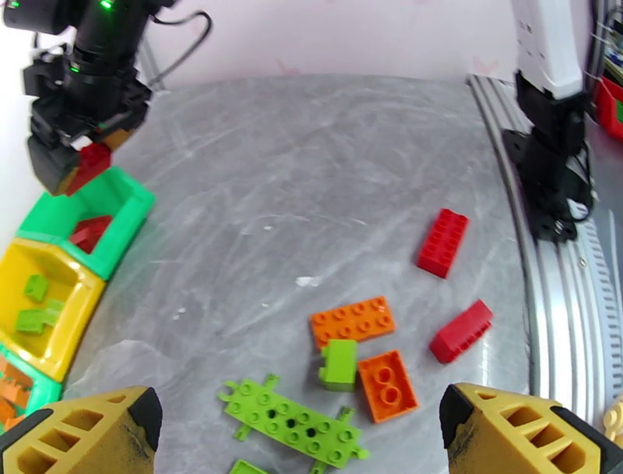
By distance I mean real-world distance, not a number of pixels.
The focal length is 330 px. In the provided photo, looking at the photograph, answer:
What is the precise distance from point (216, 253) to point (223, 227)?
3.5cm

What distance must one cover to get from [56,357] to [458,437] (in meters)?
0.329

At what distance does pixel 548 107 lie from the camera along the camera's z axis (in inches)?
8.54

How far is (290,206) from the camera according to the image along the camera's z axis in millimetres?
351

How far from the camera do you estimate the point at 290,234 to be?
1.078 feet

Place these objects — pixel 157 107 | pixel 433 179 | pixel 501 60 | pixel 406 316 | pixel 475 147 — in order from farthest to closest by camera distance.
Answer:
pixel 157 107 > pixel 501 60 > pixel 475 147 > pixel 433 179 > pixel 406 316

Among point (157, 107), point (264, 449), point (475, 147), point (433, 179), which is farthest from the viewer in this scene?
point (157, 107)

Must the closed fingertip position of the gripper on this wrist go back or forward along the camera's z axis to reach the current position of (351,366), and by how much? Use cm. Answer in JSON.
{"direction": "forward", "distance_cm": 12.1}

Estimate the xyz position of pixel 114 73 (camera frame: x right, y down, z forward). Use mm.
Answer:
(-133, -123, 175)

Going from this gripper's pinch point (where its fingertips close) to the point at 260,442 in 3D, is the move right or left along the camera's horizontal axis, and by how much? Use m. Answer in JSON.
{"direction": "left", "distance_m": 0.034}

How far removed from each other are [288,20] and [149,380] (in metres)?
0.640

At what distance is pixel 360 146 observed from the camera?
0.397 m

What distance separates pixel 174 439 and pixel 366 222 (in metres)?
0.272

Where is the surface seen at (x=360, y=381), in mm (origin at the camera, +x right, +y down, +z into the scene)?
(45, 103, 231)

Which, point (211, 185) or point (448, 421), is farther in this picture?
point (211, 185)

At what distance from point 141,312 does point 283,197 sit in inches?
7.78

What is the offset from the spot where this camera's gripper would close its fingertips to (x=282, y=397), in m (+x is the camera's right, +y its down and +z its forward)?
(-0.016, 0.060, 0.126)

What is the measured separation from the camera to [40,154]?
7.30 inches

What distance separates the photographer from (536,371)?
0.204 metres

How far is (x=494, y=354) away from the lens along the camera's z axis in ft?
0.729

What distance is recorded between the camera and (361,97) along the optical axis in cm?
47.5

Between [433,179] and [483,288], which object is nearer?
[483,288]

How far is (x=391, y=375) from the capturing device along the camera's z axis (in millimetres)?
213

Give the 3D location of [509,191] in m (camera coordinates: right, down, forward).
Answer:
(0.248, -0.066, 0.323)

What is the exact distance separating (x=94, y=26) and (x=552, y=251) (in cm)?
44.0

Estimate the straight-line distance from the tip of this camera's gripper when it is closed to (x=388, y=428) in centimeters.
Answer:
15.7
